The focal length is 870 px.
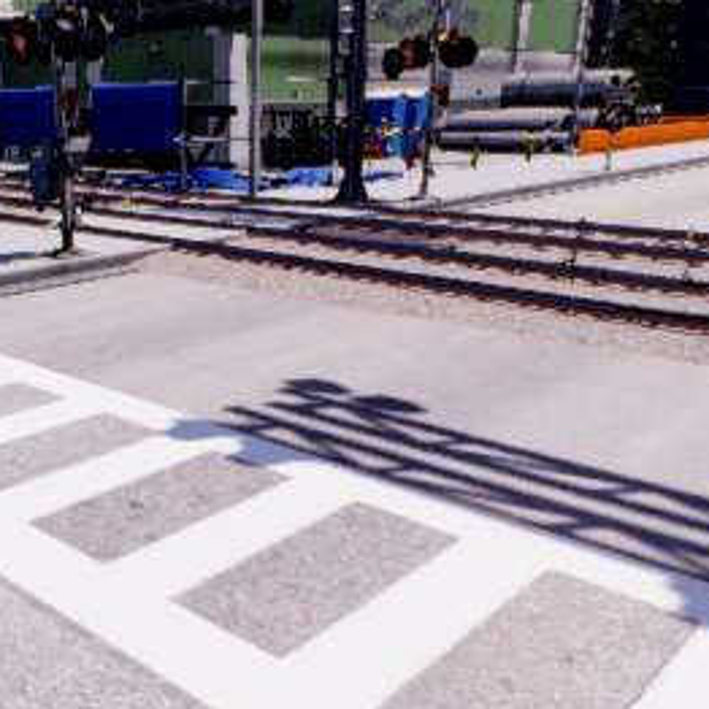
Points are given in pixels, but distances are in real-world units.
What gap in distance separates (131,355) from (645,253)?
960 cm

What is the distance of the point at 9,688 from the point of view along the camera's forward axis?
3.87 m

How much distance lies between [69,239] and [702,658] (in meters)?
12.1

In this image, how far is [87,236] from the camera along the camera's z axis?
16.7m

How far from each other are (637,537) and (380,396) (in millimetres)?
3116

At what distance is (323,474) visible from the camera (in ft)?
22.0

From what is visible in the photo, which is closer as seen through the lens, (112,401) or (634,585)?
(634,585)

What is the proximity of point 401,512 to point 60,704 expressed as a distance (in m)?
2.94

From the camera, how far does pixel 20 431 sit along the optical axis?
7.17 m

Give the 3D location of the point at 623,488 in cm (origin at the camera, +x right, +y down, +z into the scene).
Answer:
(188, 101, 683)

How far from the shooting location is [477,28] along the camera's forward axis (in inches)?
1984

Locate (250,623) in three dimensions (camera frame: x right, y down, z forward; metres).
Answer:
(-0.58, 1.49, 4.64)

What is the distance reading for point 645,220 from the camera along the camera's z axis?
2200cm

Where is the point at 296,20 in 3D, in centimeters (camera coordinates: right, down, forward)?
(-313, -1561, 4278)

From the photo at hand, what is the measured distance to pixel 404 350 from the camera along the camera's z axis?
10307 millimetres

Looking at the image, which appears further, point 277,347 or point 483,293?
point 483,293

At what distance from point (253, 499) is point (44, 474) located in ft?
5.44

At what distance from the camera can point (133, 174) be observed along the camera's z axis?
105 feet

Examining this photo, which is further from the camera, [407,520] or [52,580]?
[407,520]

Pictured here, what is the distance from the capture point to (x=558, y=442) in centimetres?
768

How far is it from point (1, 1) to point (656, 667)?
154 feet

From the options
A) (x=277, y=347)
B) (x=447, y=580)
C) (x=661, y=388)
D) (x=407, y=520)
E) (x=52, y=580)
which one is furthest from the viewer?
(x=277, y=347)

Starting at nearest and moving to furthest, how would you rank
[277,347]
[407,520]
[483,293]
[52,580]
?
[52,580]
[407,520]
[277,347]
[483,293]
